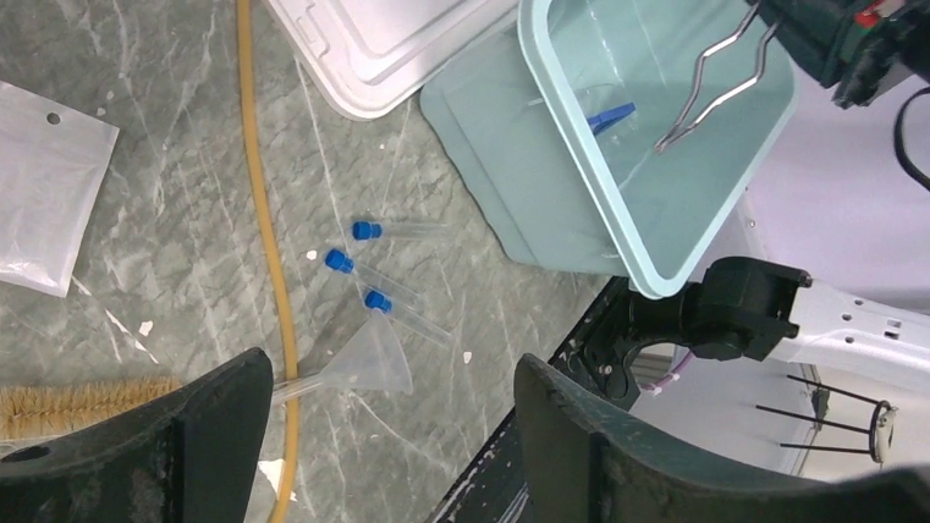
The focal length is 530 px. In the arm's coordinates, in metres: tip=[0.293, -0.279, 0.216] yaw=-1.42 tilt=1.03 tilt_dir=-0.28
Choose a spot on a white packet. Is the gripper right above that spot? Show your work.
White packet: at (5, 237)
Going straight down, the gripper lands at: (210, 324)
Offset right in the picture: about -0.100 m
Offset up in the picture: about 0.046 m
Picture right, in the arm's axes = (cos(yaw), sin(yaw)) = (cos(-1.42), sin(-1.42)) = (0.150, -0.989)
Picture up, in the arm's axes = (-sin(yaw), cos(yaw)) = (0.989, 0.150)
Move = offset right * picture right + offset up * picture up = -0.100 * (0.150, -0.989) + 0.046 * (0.989, 0.150) = (0.030, 0.106) m
New position = tip + move = (0.293, -0.279) + (0.030, 0.106) = (0.323, -0.173) m
Length of the move = sqrt(0.030^2 + 0.106^2) = 0.110 m
Lined up (within 0.02 m)? 0.110 >= 0.02, so no
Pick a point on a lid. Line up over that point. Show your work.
Lid: at (377, 45)
Going straight down, the gripper lands at: (210, 324)
Offset right in the picture: about 0.103 m
Offset up in the picture: about 0.192 m
Picture right, in the arm's axes = (cos(yaw), sin(yaw)) = (cos(-1.42), sin(-1.42)) = (0.150, -0.989)
Picture up, in the arm's axes = (-sin(yaw), cos(yaw)) = (0.989, 0.150)
Move = offset right * picture right + offset up * picture up = 0.103 * (0.150, -0.989) + 0.192 * (0.989, 0.150) = (0.205, -0.073) m
New position = tip + move = (0.293, -0.279) + (0.205, -0.073) = (0.498, -0.352) m
Length of the move = sqrt(0.205^2 + (-0.073)^2) = 0.218 m
Lined up already (within 0.02 m)? 0.218 >= 0.02, so no
